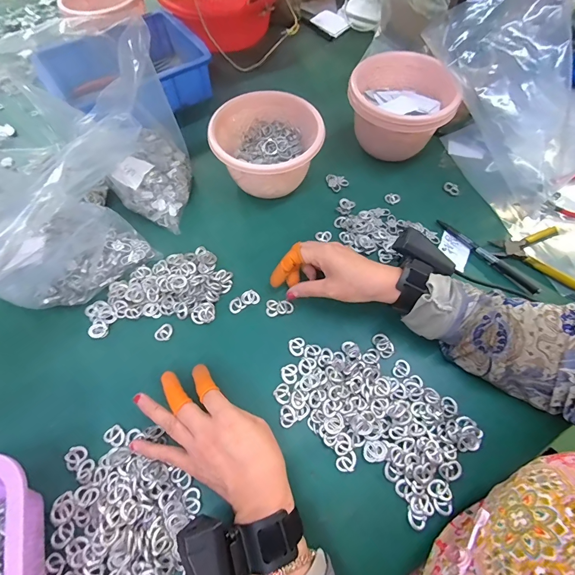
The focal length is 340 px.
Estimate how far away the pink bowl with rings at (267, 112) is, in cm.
48.4
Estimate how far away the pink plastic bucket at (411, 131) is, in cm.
51.5
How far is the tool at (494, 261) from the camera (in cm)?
45.1
